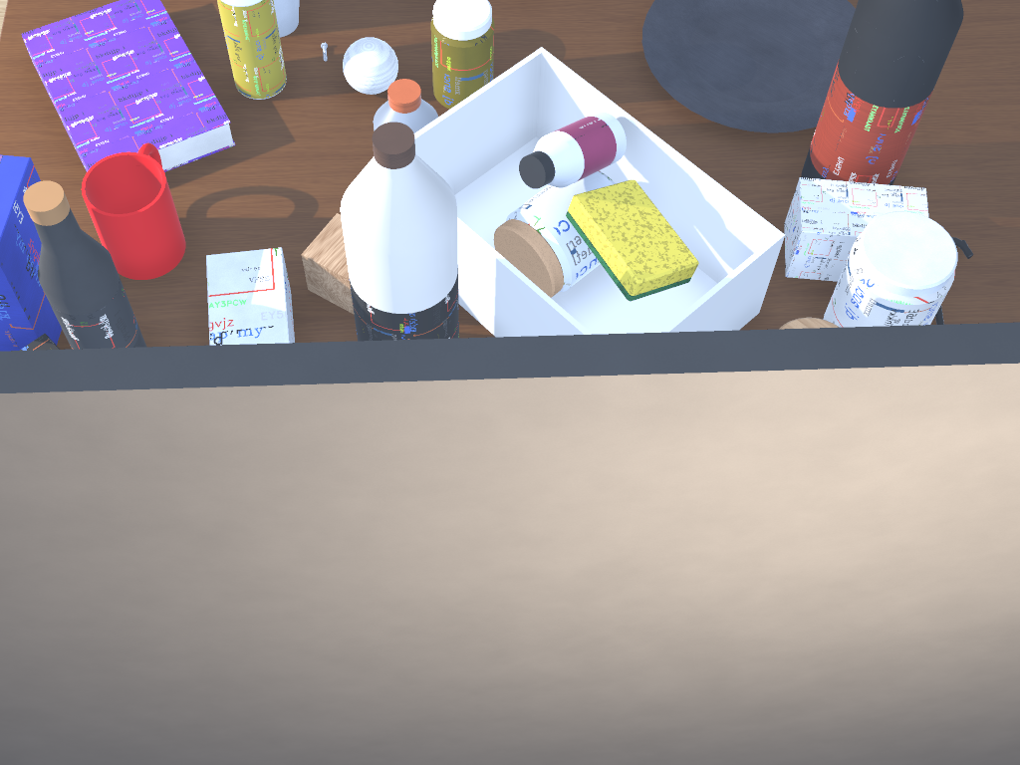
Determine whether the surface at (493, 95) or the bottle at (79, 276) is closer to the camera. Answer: The bottle at (79, 276)
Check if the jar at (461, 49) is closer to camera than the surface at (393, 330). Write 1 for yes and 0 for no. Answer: 0
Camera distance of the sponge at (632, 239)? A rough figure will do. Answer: Around 1.1 m
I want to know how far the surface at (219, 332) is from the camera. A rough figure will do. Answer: Around 1.1 m
